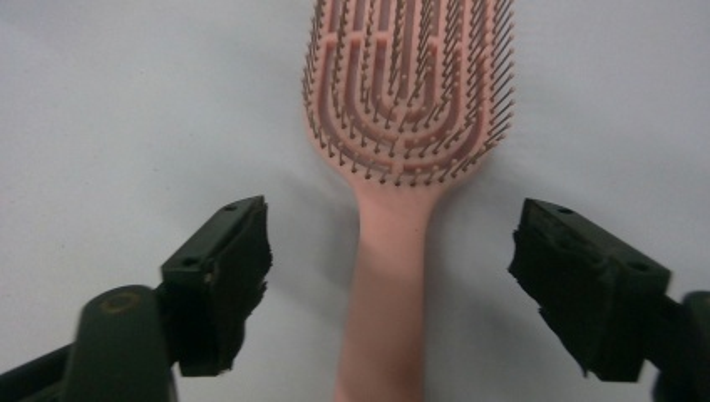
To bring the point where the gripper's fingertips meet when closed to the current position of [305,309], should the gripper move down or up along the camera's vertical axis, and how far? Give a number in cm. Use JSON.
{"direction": "down", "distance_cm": 3.2}

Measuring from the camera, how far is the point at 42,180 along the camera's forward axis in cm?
13.7

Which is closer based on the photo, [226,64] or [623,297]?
[623,297]

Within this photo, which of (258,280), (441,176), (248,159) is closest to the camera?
(258,280)

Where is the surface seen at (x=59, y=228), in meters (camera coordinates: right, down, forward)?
(-0.109, 0.010, 0.134)

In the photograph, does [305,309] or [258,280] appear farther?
[305,309]

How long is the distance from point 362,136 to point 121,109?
0.097 m

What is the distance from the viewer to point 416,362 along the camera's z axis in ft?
0.351

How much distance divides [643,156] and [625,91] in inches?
1.08

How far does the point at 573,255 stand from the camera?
0.242 feet

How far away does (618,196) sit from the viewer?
5.38 inches

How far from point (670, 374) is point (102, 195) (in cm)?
16.9

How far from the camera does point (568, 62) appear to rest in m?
0.146

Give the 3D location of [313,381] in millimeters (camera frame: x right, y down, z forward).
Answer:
(-14, 62, 125)

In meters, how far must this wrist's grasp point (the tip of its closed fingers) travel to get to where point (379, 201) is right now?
0.007

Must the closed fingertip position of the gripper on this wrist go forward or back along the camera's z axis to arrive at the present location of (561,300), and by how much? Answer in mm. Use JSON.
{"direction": "back", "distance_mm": 34}

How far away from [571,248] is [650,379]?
0.067 meters

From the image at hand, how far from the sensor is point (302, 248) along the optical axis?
13.3 cm

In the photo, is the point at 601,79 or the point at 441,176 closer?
the point at 441,176

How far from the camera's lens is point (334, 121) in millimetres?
129

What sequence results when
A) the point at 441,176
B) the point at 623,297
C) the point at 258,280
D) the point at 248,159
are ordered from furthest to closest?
the point at 248,159 → the point at 441,176 → the point at 258,280 → the point at 623,297

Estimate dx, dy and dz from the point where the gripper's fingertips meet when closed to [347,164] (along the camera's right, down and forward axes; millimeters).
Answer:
(-11, -18, 9)

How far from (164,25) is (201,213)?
8.1cm

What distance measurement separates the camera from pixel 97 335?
5.4cm

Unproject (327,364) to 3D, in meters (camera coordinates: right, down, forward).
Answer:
(-0.009, 0.057, 0.126)

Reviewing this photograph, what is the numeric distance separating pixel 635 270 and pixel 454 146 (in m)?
0.070

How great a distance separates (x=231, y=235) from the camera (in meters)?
0.077
